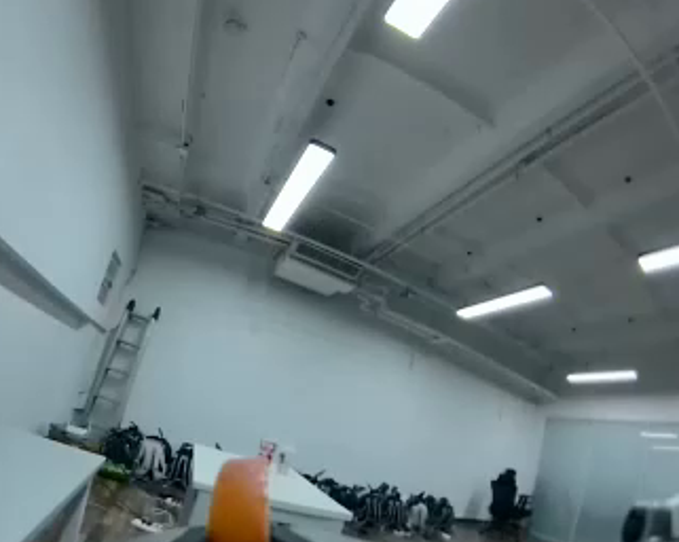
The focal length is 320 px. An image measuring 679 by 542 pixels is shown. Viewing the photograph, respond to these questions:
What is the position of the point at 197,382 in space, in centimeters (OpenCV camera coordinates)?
(-160.3, 124.9, 327.4)

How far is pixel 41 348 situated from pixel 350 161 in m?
3.136

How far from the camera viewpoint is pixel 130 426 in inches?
98.72

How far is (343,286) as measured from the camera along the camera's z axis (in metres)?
4.122

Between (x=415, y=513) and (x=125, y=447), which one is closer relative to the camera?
(x=125, y=447)

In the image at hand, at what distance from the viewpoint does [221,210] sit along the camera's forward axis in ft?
11.924

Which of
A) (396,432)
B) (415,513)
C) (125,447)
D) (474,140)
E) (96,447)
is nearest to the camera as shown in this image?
(96,447)

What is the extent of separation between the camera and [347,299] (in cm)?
477.2

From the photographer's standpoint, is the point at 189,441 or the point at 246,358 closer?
the point at 189,441

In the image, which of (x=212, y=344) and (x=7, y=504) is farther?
(x=212, y=344)

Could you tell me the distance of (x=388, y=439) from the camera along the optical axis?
14.290 feet

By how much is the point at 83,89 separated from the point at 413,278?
14.708ft

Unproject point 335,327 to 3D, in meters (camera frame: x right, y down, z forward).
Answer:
(-0.042, 0.766, 4.512)

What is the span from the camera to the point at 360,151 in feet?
10.102

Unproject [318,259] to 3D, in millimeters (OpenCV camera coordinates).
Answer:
(-242, -139, 3898)

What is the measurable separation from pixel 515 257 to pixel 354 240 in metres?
1.999

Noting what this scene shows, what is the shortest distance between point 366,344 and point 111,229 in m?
3.611

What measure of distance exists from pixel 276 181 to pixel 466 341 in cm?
394.2

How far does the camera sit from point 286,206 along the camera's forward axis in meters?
2.889

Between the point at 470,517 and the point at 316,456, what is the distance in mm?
3537

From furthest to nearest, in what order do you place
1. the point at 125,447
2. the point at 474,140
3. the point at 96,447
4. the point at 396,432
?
the point at 396,432 → the point at 474,140 → the point at 125,447 → the point at 96,447

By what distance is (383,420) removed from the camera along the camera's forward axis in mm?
4413

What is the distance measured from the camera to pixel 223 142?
2831 millimetres
